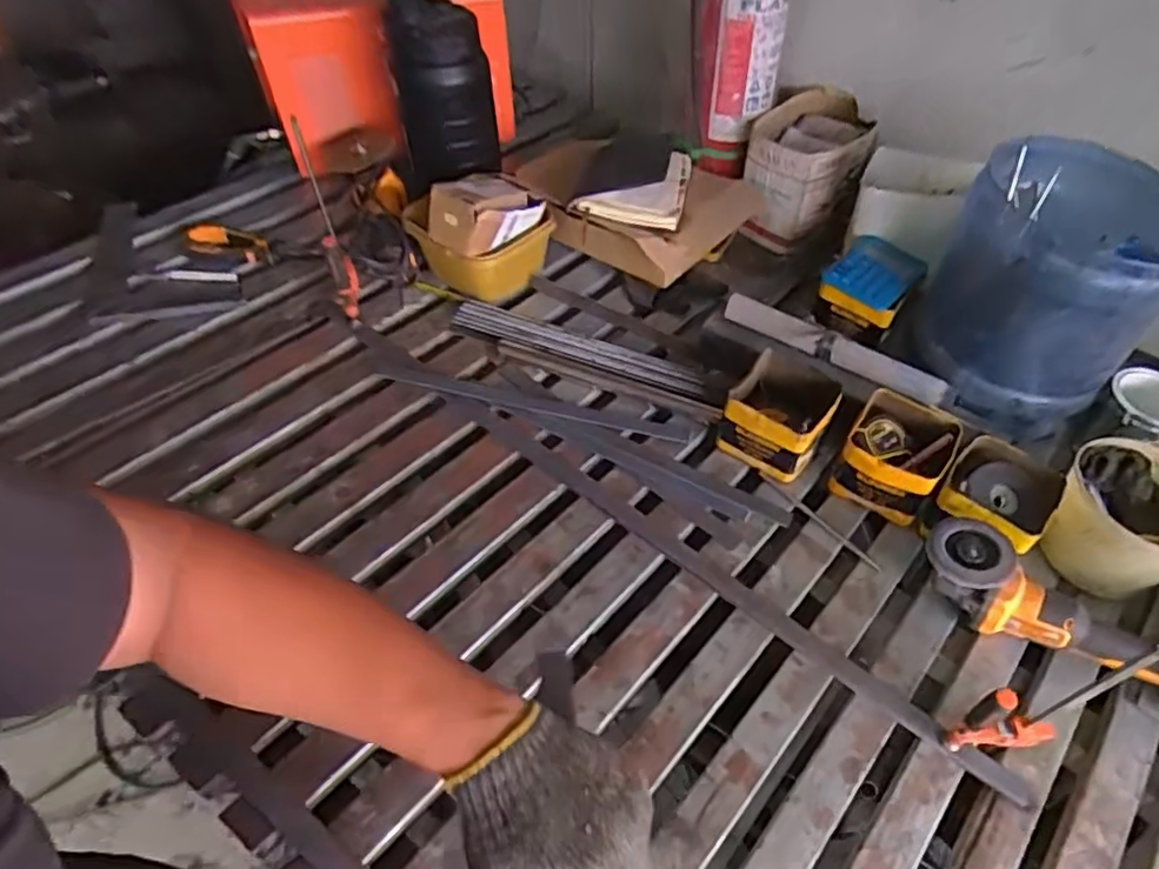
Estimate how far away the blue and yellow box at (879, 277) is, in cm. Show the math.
Edge pixels: (894, 245), (843, 316)
True size ~ 12.2 cm
Size in pixels = sqrt((894 - 843)**2 + (316 - 245)**2) = 87 px
Focal length ~ 710 px
Depth = focal length * true size / size in pixels = 710 * 12.2 / 87 = 99.6 cm
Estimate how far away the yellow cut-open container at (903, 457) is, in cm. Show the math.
Edge pixels: (922, 404), (870, 510)
True size ~ 14.6 cm
Size in pixels = sqrt((922 - 870)**2 + (510 - 404)**2) = 118 px
Depth = focal length * true size / size in pixels = 710 * 14.6 / 118 = 87.8 cm
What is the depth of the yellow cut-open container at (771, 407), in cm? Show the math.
Edge pixels: (803, 363), (748, 464)
True size ~ 14.6 cm
Size in pixels = sqrt((803 - 748)**2 + (464 - 363)**2) = 115 px
Depth = focal length * true size / size in pixels = 710 * 14.6 / 115 = 90.1 cm
